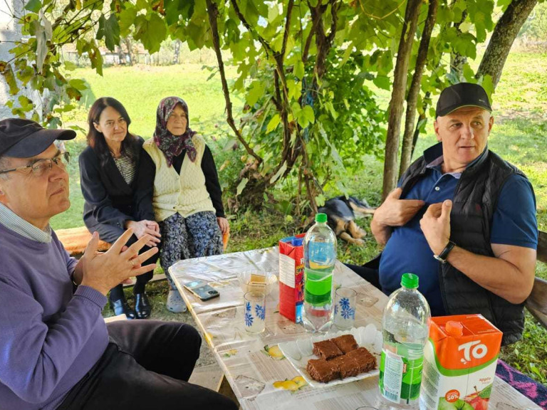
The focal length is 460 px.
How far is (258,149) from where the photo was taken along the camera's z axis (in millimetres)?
4110

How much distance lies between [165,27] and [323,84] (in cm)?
160

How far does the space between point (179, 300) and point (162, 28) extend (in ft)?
6.33

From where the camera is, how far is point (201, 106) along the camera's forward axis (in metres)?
7.38

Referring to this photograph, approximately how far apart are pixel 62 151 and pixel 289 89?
1.48m

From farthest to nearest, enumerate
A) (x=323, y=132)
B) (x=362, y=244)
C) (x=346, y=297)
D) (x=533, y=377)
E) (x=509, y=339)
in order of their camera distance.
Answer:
(x=362, y=244)
(x=323, y=132)
(x=533, y=377)
(x=509, y=339)
(x=346, y=297)

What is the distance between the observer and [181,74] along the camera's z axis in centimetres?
784

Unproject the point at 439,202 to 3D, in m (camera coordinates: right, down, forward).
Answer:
(0.70, -0.01, 2.00)

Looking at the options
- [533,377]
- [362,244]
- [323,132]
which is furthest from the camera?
[362,244]

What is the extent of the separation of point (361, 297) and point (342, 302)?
0.25m

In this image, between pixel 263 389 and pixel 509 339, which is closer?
pixel 263 389

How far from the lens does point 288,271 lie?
59.6 inches

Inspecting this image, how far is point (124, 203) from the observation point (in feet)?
10.7

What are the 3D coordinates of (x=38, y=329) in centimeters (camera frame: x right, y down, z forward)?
(-66, 35, 125)

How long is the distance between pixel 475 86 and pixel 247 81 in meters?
3.27

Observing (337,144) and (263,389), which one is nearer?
(263,389)

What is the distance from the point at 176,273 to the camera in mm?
1976

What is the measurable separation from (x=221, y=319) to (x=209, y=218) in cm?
189

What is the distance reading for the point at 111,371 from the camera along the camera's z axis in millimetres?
1541

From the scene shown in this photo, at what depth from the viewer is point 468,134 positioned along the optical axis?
1936 mm

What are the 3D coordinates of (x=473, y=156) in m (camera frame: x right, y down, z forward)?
(0.81, -0.20, 1.93)

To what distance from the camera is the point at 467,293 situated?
1.81 metres

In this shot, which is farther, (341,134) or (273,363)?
(341,134)
